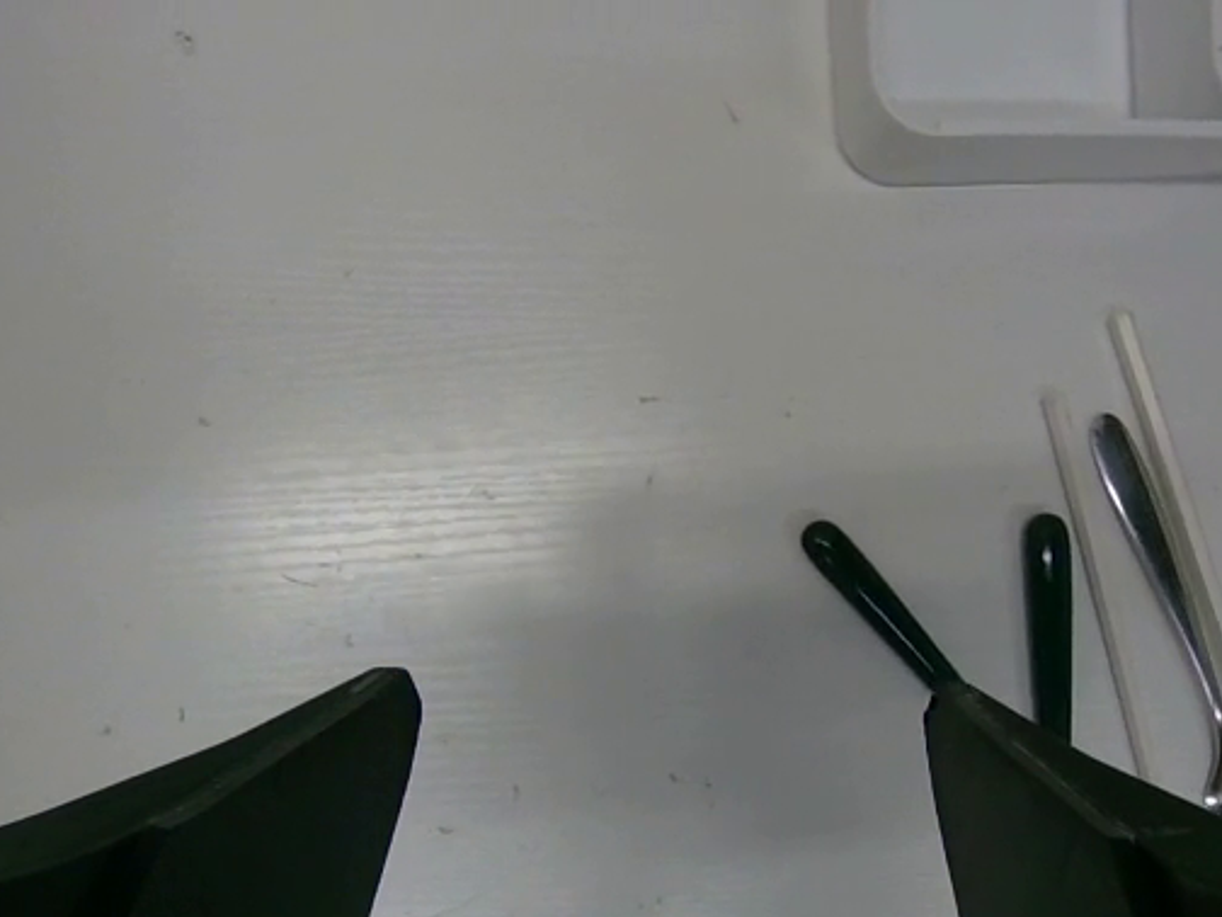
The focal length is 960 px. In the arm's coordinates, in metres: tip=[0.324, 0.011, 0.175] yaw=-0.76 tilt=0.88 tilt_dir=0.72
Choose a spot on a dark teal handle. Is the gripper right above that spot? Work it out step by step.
Dark teal handle: pixel (835, 556)
Spot straight below the gripper: (632, 635)
Offset right in the picture ≈ 0.066 m
Offset up in the picture ≈ 0.025 m
Picture right, in the arm's axes = (cos(yaw), sin(yaw)) = (cos(-0.76), sin(-0.76)) = (0.725, -0.689)
Picture up, in the arm's axes = (-sin(yaw), cos(yaw)) = (0.689, 0.725)
Move = offset right × picture right + offset up × picture up = 0.066 × (0.725, -0.689) + 0.025 × (0.689, 0.725) = (0.065, -0.027) m
Target = tip + move = (0.324, 0.011) + (0.065, -0.027) = (0.389, -0.016) m
Distance to move = √(0.065² + (-0.027)²) = 0.070 m
Lined up (within 0.02 m)? 0.070 ≥ 0.02, so no
